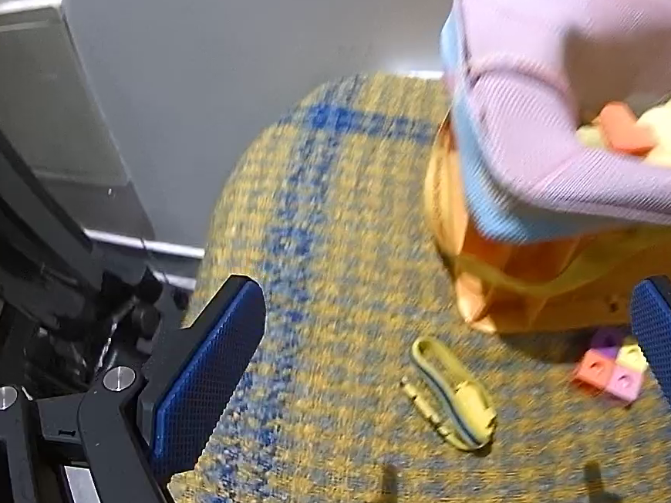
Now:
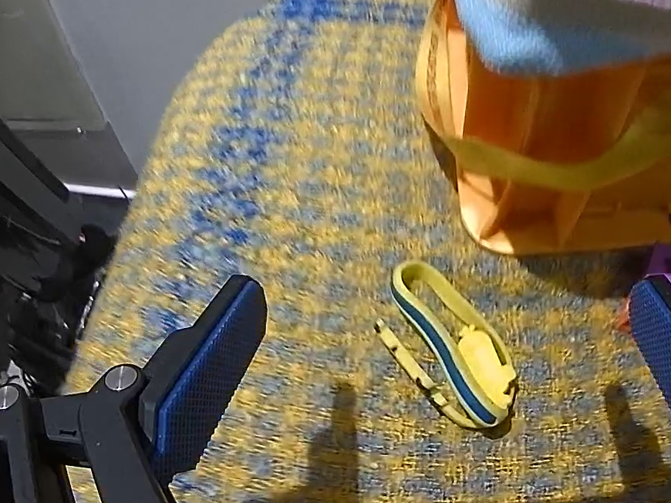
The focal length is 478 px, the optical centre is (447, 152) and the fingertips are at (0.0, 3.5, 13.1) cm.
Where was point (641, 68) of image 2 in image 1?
[578, 237]
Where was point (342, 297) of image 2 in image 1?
[374, 361]
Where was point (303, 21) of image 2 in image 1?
[329, 131]
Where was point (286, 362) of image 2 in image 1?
[336, 407]
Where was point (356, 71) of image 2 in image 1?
[376, 183]
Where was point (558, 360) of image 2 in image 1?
[524, 406]
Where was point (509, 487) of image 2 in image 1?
[490, 490]
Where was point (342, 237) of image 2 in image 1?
[373, 319]
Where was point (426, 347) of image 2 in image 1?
[434, 396]
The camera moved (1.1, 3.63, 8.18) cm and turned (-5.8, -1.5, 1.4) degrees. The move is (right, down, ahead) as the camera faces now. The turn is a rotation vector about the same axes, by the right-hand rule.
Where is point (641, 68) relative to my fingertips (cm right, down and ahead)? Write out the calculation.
In image 1: (578, 237)
Lens distortion: too large to triangulate
Depth by eye ≈ 11.6 cm
Right of the camera ≈ 5.1 cm
Down from the camera ≈ -2.2 cm
From the fingertips = (right, down, depth) - fingertips = (5.1, -2.2, 11.6) - (0.0, 3.5, 13.1) = (5.1, -5.7, -1.5) cm
Would the fingertips close on that exact spot? no
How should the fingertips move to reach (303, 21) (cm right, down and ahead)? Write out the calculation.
In image 1: (329, 131)
Lens distortion: too large to triangulate
Depth by eye ≈ 31.8 cm
Right of the camera ≈ -10.2 cm
Down from the camera ≈ -9.3 cm
From the fingertips = (right, down, depth) - fingertips = (-10.2, -9.3, 31.8) - (0.0, 3.5, 13.1) = (-10.2, -12.8, 18.7) cm
Would the fingertips close on that exact spot? no
